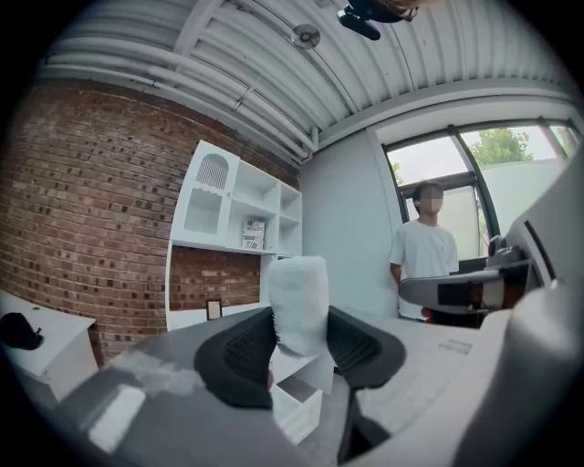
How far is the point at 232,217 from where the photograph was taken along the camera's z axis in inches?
40.81

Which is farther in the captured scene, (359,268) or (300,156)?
(300,156)

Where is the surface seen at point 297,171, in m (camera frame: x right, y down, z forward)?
(0.044, -0.935, 1.889)

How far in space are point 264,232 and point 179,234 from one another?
2.150ft

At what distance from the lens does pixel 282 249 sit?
1360 mm

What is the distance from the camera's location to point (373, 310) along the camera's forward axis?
0.97 m

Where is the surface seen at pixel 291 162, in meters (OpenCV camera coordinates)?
(-0.035, -1.022, 1.802)

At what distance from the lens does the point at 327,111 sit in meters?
1.31

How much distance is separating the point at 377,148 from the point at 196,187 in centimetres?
162.8

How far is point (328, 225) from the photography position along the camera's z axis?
1.44 m

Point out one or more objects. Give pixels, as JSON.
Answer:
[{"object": "open drawer", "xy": [297, 401]}]

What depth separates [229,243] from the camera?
3.259 ft

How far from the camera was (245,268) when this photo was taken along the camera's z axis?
1.13 meters

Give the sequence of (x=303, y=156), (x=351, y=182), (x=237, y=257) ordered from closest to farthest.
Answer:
(x=237, y=257)
(x=351, y=182)
(x=303, y=156)

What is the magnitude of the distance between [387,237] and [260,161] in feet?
4.89

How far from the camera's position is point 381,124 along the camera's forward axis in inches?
44.01

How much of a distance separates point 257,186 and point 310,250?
0.88m

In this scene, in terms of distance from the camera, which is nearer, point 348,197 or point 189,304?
point 189,304
